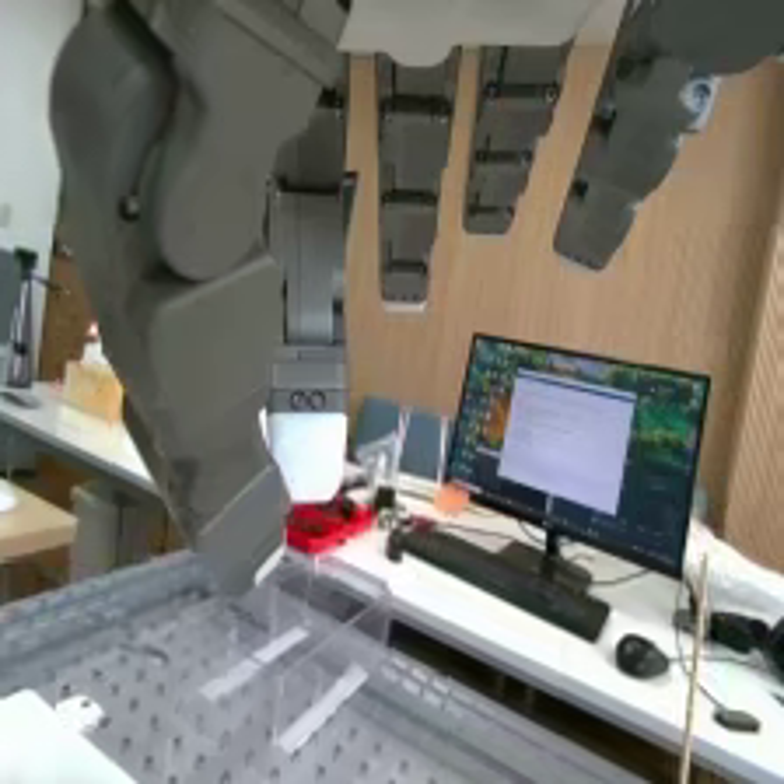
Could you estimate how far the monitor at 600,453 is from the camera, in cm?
around 106cm
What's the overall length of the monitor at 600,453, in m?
around 0.52m
